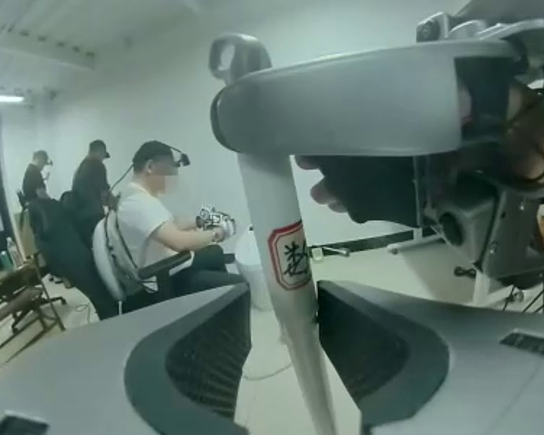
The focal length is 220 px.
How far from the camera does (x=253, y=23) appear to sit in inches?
62.67

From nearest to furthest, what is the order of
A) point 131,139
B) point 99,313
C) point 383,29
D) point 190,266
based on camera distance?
point 99,313
point 190,266
point 383,29
point 131,139

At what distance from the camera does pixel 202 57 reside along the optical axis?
1.803 m

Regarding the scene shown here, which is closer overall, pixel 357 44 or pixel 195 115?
pixel 357 44

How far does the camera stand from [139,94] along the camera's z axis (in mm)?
2080

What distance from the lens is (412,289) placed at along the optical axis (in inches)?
55.05

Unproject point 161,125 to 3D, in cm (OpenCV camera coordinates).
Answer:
(-123.6, -97.0, 212.9)

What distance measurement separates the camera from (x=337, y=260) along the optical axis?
6.726 ft

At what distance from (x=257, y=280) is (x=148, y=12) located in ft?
9.551

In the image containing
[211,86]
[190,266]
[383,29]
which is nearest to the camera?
[190,266]

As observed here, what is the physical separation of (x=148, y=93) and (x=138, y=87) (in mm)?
196

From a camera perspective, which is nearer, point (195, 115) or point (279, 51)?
point (279, 51)

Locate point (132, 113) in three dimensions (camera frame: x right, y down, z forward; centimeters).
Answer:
(-169.0, -116.0, 217.0)

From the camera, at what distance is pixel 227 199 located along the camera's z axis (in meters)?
2.219

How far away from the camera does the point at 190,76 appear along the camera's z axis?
74.48 inches

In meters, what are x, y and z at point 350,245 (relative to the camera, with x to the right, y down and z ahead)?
(0.755, 0.292, 2.086)

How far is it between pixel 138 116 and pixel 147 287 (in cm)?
212.0

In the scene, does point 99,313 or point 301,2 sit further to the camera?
point 301,2

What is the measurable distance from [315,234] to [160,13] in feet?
9.777

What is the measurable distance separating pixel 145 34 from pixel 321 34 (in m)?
2.102

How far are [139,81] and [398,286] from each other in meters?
3.280

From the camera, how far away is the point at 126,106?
2.160 metres

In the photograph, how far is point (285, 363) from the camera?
1140mm
